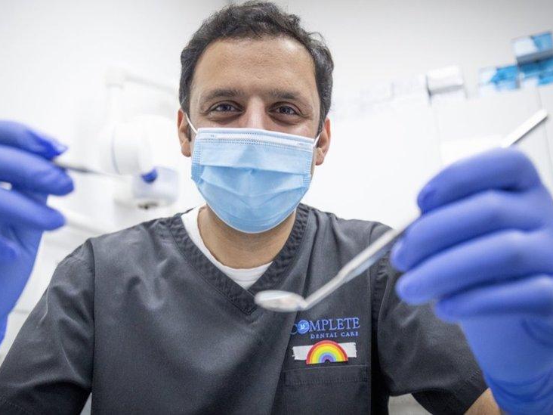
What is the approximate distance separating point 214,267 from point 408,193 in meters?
1.48

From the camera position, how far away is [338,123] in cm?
256

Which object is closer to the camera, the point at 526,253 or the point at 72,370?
the point at 526,253

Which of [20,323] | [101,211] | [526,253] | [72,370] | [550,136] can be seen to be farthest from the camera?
[550,136]

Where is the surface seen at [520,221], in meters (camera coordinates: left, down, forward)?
(-0.27, 0.01, 0.56)

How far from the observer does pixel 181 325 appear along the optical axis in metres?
1.06

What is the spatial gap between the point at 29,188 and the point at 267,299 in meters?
0.39

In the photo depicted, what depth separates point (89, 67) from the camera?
184 centimetres

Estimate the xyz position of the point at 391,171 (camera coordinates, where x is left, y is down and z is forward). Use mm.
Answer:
(-548, -170, 2420)

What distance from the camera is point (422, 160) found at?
93.8 inches

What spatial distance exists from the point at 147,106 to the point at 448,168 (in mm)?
1794

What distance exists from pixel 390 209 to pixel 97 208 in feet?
4.37

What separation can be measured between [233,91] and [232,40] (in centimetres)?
17

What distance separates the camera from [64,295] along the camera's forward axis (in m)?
1.06

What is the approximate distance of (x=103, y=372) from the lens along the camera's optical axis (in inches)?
40.4

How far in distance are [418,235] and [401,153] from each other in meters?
1.91

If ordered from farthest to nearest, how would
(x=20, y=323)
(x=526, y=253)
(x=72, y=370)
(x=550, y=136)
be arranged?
(x=550, y=136) → (x=20, y=323) → (x=72, y=370) → (x=526, y=253)

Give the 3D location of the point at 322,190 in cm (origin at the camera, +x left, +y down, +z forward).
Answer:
(-23, -8, 255)

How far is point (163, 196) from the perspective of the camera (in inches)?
72.0

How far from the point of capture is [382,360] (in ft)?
3.60

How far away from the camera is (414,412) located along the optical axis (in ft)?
6.73

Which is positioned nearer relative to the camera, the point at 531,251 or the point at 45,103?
the point at 531,251
